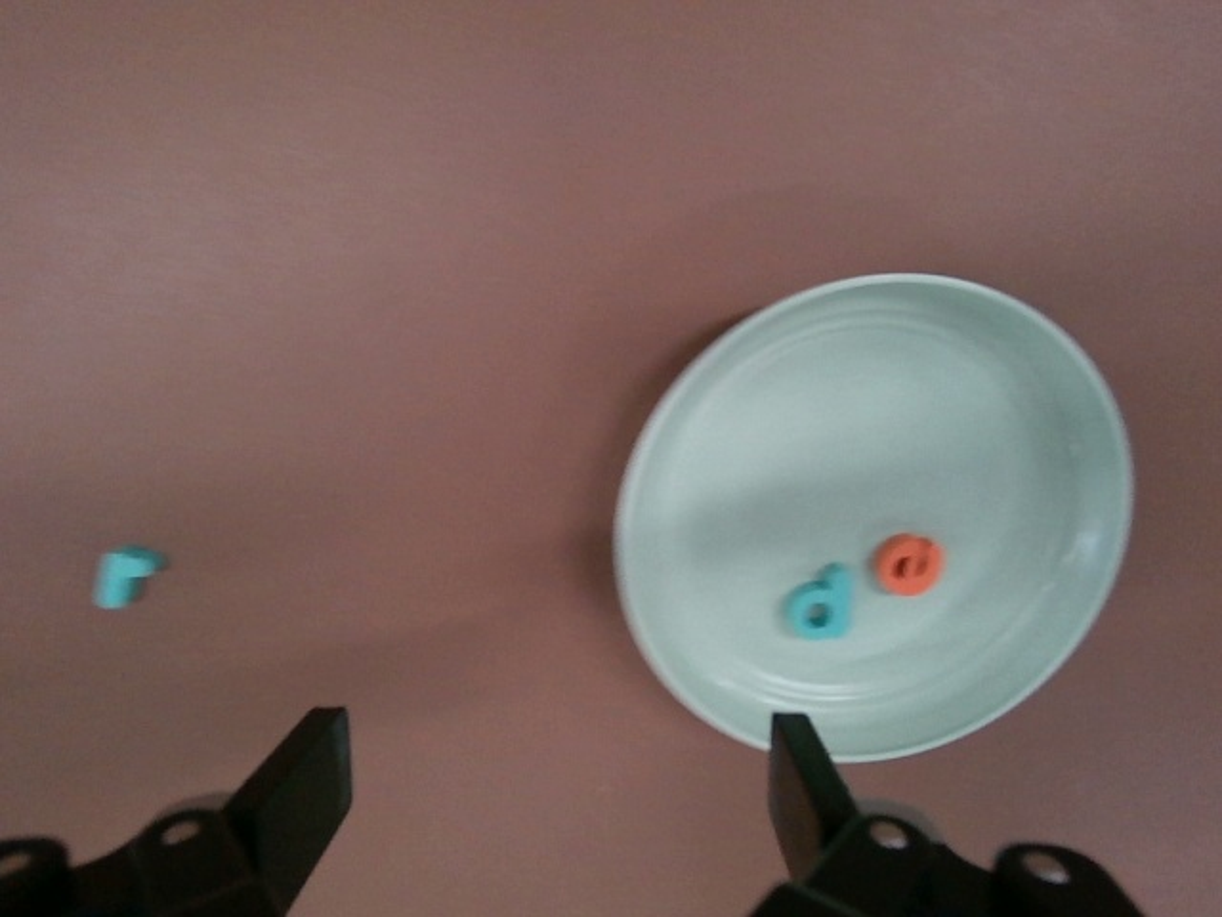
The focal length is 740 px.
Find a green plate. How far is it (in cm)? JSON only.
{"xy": [953, 383], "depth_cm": 28.8}
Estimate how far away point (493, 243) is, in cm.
27.0
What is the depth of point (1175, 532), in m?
0.31
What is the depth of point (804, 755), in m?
0.13
